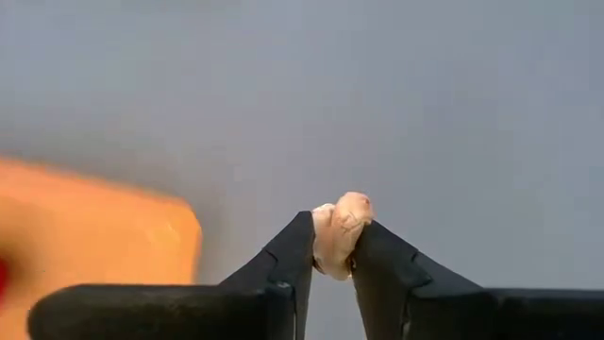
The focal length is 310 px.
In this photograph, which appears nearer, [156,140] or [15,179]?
[156,140]

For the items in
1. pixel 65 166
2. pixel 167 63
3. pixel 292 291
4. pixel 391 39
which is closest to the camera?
pixel 292 291

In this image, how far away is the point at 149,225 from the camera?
237 mm

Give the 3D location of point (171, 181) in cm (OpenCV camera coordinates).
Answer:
(-10.1, 0.7, 23.0)

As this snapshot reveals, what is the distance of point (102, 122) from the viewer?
23.2 centimetres

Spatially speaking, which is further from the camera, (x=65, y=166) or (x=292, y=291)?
(x=65, y=166)

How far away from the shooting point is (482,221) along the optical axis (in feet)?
0.657

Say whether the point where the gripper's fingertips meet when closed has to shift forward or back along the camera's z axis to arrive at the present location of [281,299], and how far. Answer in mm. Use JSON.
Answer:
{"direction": "back", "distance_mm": 55}

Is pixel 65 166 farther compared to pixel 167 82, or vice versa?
pixel 65 166

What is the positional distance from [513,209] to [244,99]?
19.3 centimetres

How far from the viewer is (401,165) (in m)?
0.203

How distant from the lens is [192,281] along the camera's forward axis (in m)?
0.240

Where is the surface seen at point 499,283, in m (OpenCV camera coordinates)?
(0.132, 0.075, 0.204)

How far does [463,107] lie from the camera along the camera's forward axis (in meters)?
0.192

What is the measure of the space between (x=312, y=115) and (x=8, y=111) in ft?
0.803

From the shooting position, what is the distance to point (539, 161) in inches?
7.48

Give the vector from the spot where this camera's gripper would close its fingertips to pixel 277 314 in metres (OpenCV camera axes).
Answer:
(-0.015, 0.005, -0.058)

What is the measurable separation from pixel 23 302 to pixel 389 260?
0.342 meters

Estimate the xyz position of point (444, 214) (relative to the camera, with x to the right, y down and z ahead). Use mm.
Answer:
(94, 28, 203)

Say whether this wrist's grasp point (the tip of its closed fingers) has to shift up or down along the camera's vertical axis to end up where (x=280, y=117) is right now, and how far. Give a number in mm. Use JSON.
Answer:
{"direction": "up", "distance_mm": 57}

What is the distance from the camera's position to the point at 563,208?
19.2 cm

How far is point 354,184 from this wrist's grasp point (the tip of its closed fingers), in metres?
0.103

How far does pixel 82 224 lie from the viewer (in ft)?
0.808

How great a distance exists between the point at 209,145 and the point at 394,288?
188 mm

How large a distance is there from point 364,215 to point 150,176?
0.632 ft

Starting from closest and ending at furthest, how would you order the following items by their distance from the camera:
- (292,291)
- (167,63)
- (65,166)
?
(292,291) → (167,63) → (65,166)

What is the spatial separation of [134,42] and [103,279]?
190 millimetres
